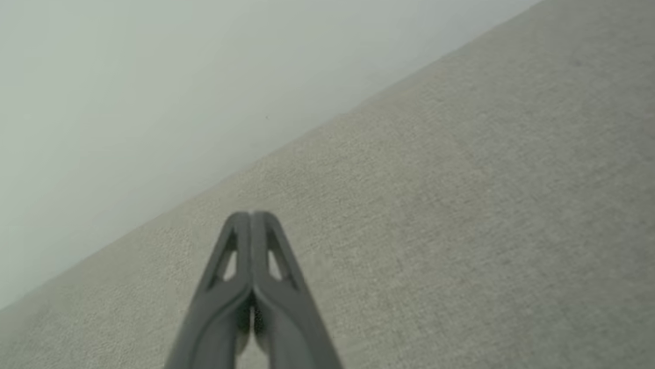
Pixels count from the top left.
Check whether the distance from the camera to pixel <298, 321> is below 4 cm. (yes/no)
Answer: no
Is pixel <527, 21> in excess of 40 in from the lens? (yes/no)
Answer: no
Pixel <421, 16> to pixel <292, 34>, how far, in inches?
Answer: About 6.7 in.
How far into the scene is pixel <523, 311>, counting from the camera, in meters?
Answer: Somewhere near 0.198 m.
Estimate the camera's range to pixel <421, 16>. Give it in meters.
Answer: 0.599 m.
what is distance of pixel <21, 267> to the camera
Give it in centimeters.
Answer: Estimated at 71.0 cm.
